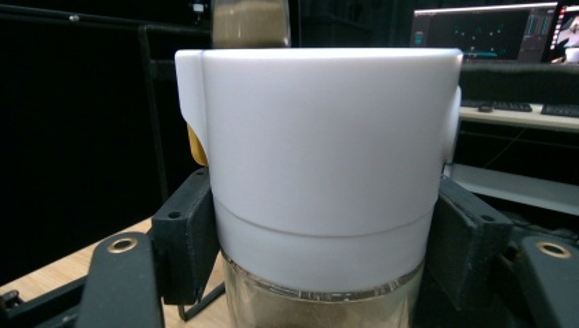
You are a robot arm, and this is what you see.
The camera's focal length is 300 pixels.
camera-to-spot at (45,268) minus camera-to-lid @ (321,164)? Give it in mm. Answer: 338
Can you tell if the spot at (133,18) is more than 400 millimeters away from the camera? (Y/N) Answer: Y
So is the spot at (415,17) further from the camera than 3900 millimeters, would you say? (Y/N) Answer: N
how far is the spot at (82,103) from the lid @ (321,164) in real life
Give it in mm. Answer: 1090
